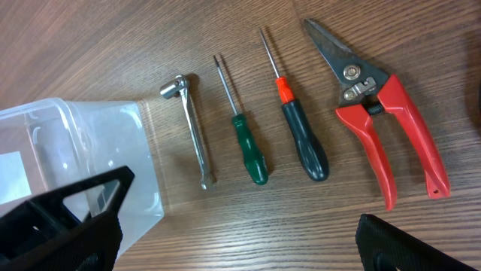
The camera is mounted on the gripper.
In the camera frame, which vertical direction should the end effector take to move away from the pliers at [373, 94]: up or down?
Answer: down
Are the fingertips left or right of the screwdriver at [254, 161] from this viewpoint?
Answer: left
Relative to the screwdriver at [254, 161], is the pliers at [373, 94] on the left or the right in the image?
Answer: right
vertically in the picture, does the screwdriver at [254, 161] go down or up to reach the pliers at [373, 94]?
Answer: up
Would a 60 mm forward shift leave the gripper's fingertips short of the screwdriver at [254, 161]? Yes or no?
Answer: yes
